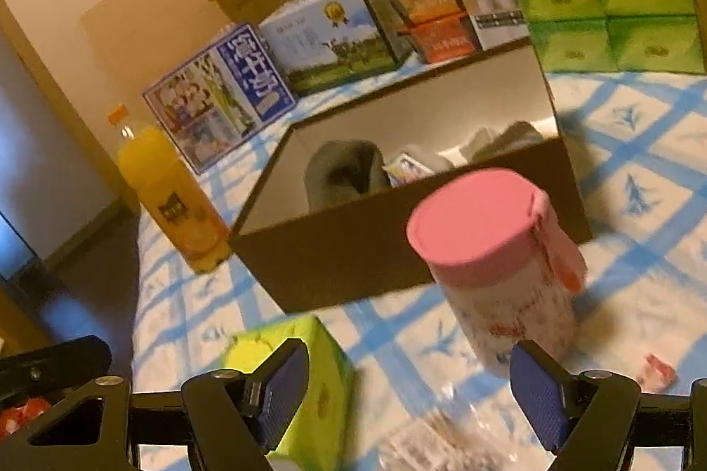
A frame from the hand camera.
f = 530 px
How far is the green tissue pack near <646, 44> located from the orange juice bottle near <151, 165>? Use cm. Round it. 69
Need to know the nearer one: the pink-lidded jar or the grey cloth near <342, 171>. pink-lidded jar
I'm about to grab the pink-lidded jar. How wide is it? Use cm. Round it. 9
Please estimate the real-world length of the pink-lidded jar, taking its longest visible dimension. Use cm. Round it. 16
